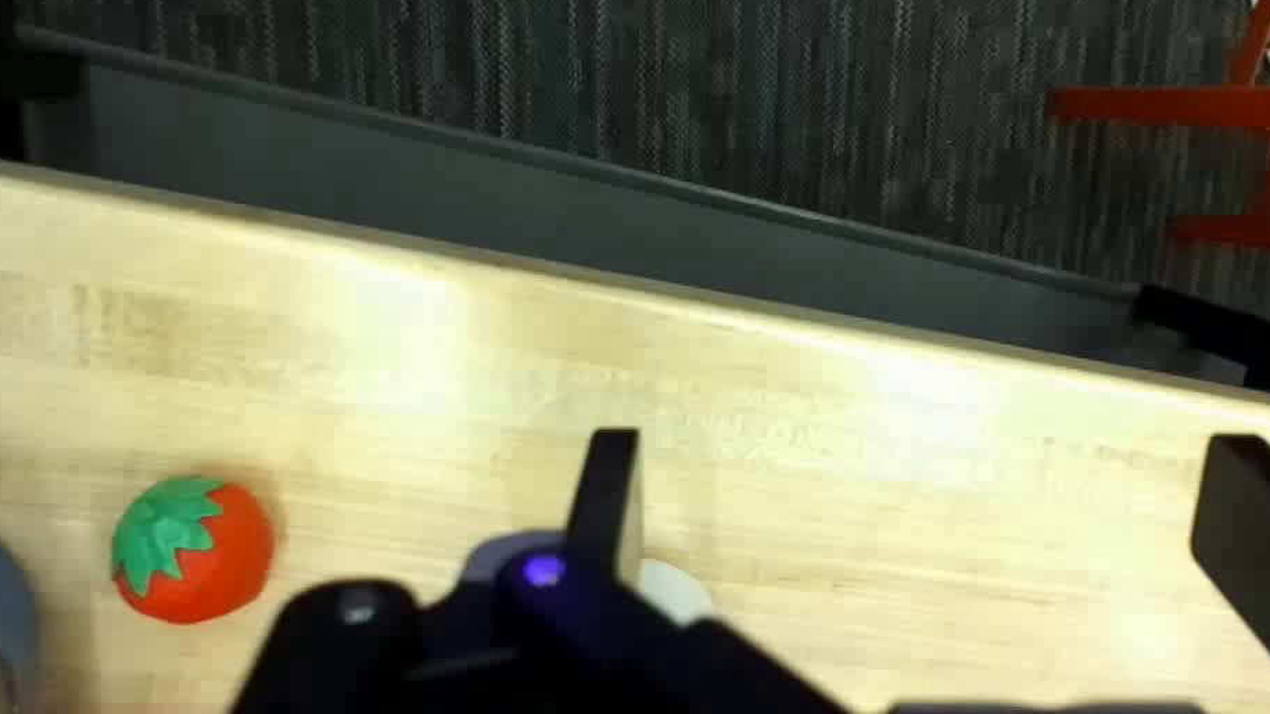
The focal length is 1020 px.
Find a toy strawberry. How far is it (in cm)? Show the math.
Location: (194, 551)
Edge pixels: (193, 474), (193, 623)
Size in pixels = 623 − 474 = 149 px
Real size ≈ 4.8 cm
Distance = focal length × real size ÷ size in pixels = 1020 × 4.8 ÷ 149 = 32.9 cm
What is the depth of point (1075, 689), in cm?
43.2
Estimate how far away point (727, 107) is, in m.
1.329
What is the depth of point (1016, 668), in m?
0.424
